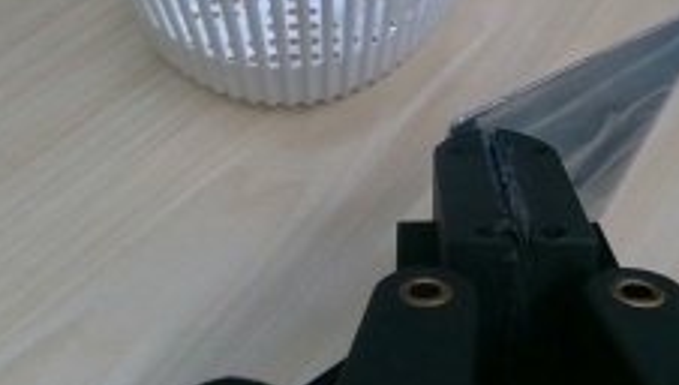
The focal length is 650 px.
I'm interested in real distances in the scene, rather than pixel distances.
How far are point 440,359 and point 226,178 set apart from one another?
0.20m

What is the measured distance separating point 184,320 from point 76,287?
1.54 inches

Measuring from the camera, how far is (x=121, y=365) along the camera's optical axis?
0.741 ft

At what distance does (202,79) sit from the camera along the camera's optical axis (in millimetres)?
263

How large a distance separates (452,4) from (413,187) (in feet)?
0.29

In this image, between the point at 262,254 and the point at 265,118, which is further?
the point at 265,118

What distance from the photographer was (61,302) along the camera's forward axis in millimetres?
235

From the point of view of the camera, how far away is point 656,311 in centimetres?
6.6

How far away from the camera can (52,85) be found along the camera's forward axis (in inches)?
10.89

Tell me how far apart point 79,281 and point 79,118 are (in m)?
0.07

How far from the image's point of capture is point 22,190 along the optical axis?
0.837ft

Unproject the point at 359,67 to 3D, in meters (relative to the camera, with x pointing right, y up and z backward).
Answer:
(0.008, 0.049, -0.253)

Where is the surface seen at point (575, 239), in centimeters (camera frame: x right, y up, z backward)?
(2.9, -0.6, -7.8)

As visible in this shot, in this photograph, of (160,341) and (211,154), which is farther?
(211,154)

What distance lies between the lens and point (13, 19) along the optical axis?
293mm

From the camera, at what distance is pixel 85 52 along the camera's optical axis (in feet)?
0.93

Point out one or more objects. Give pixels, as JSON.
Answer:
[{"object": "tube", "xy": [608, 103]}]
